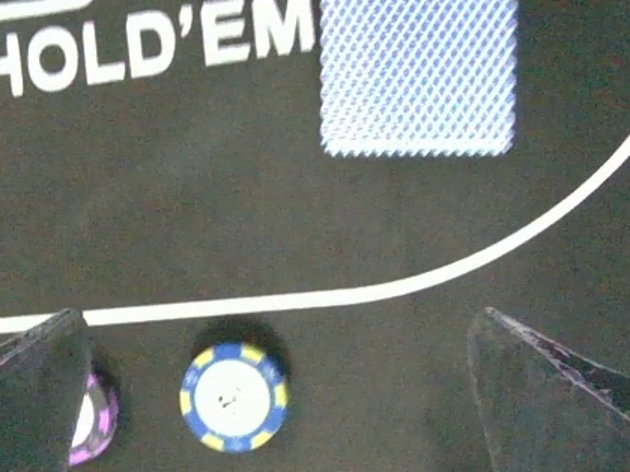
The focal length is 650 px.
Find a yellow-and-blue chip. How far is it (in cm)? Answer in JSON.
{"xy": [235, 382], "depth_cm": 23.9}
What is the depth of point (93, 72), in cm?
25.5
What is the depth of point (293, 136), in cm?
24.3
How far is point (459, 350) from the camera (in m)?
0.236
